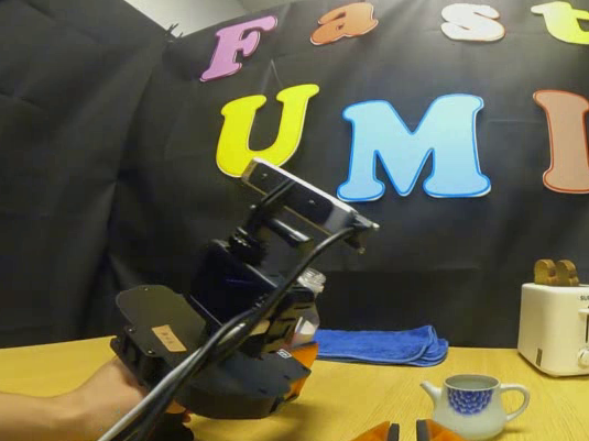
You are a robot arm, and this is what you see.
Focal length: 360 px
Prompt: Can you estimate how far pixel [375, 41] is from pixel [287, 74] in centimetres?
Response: 28.5

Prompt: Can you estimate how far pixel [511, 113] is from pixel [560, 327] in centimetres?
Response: 58.6

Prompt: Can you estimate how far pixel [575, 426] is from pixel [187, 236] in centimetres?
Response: 95.9

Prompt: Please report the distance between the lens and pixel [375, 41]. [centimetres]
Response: 92.7

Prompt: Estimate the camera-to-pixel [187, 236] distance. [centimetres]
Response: 95.3

